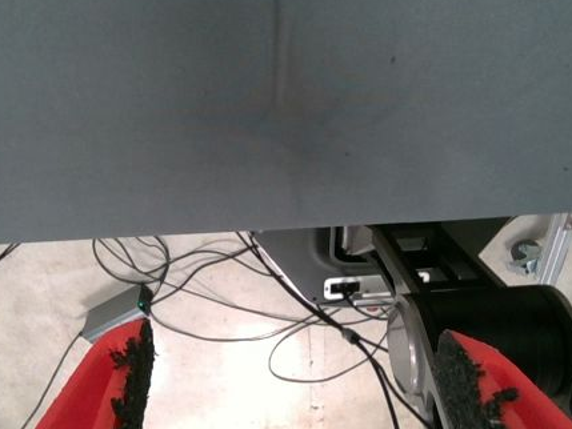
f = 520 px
**Question:** Depth reading at the surface at column 458, row 264?
**Answer:** 76.1 centimeters from the camera.

**Question:** Between the surface at column 320, row 261 and the surface at column 87, row 284, which is at greater depth?
**Answer:** The surface at column 87, row 284 is deeper.

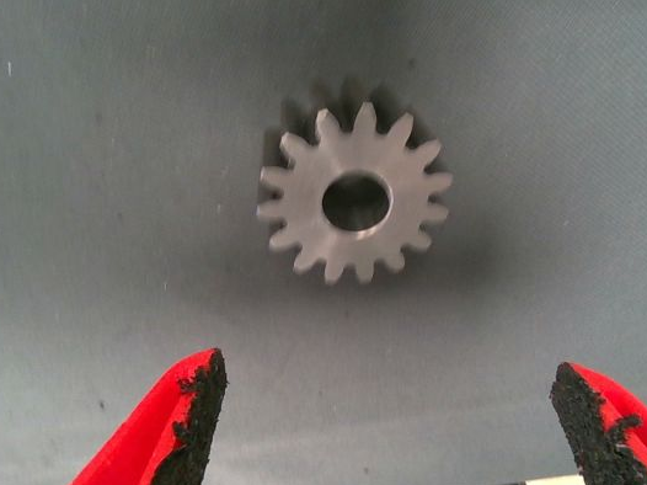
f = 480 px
**Question:** Depth reading at the surface at column 107, row 204?
**Answer:** 12.6 centimeters from the camera.

**Question:** Between the surface at column 436, row 310 and the surface at column 235, row 30, which is at greater depth?
**Answer:** The surface at column 436, row 310 is deeper.

